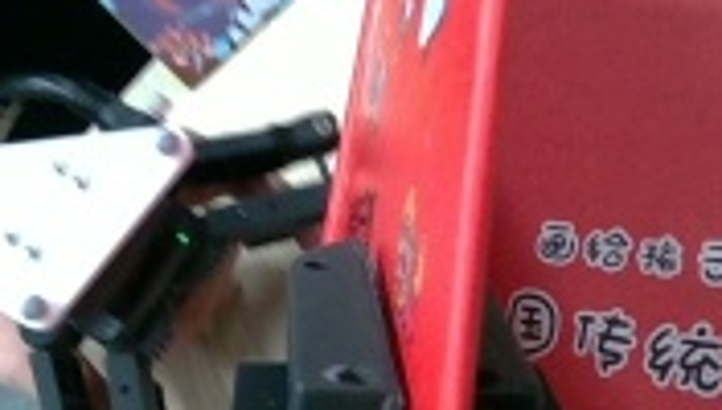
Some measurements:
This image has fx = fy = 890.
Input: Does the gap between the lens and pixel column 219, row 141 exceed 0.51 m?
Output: no
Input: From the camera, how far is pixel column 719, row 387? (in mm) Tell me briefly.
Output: Pixel column 719, row 387 is at a depth of 194 mm.
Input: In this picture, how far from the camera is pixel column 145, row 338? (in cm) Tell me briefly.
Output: Seen from the camera, pixel column 145, row 338 lies at a depth of 27 cm.
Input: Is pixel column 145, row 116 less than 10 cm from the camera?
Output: no
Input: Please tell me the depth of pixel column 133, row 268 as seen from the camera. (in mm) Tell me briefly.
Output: Relative to the camera, pixel column 133, row 268 sits at a depth of 260 mm.
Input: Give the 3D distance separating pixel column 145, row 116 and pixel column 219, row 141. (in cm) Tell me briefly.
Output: Measured point to point, pixel column 145, row 116 and pixel column 219, row 141 are 3 cm apart.
